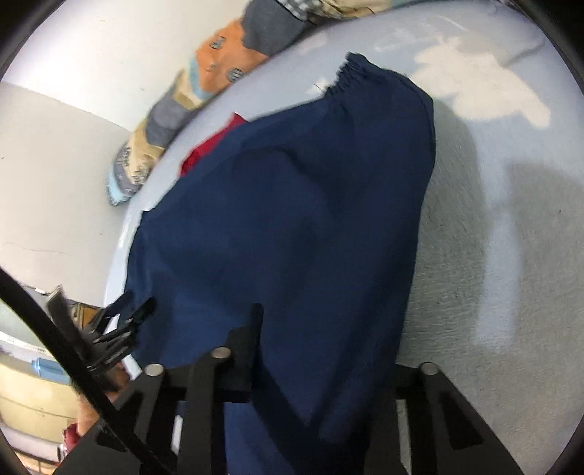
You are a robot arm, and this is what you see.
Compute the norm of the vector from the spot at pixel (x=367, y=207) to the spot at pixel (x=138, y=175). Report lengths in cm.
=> 95 cm
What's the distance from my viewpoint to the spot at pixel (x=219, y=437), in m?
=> 0.04 m or so.
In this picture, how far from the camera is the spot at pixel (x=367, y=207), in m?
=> I'd estimate 0.11 m.
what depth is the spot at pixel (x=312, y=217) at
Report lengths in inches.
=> 5 in, roughly.
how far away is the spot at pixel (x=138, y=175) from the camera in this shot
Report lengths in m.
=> That's 0.73 m.
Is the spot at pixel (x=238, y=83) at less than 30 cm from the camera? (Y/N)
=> N.
